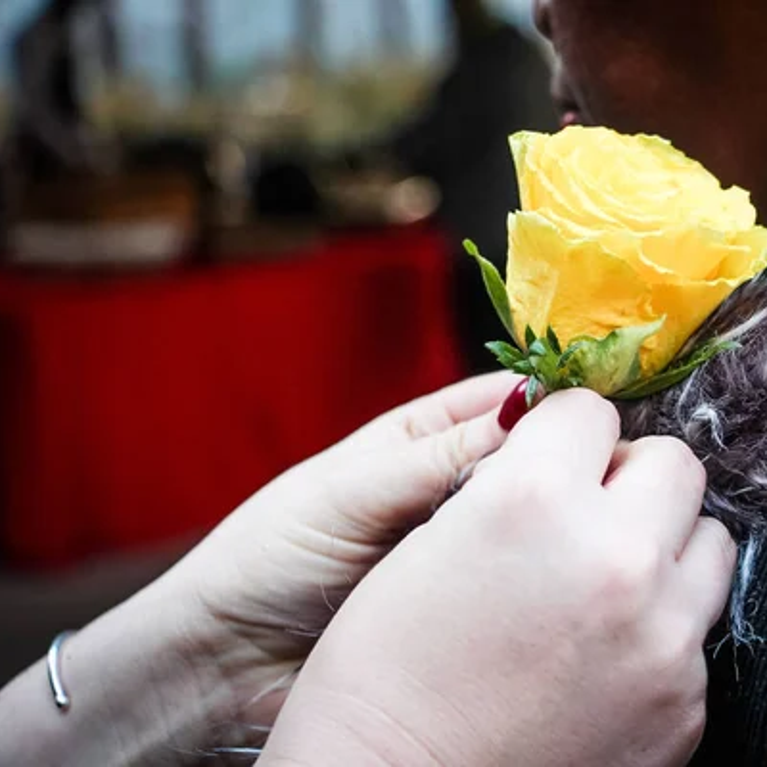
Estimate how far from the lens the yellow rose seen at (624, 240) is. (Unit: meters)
0.38 m
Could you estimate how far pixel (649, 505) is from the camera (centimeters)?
37 cm
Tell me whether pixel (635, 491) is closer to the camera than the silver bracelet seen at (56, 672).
yes
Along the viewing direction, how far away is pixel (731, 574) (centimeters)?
39 cm
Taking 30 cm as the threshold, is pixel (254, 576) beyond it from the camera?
yes
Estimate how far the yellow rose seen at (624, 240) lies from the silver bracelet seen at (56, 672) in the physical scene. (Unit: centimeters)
23 cm
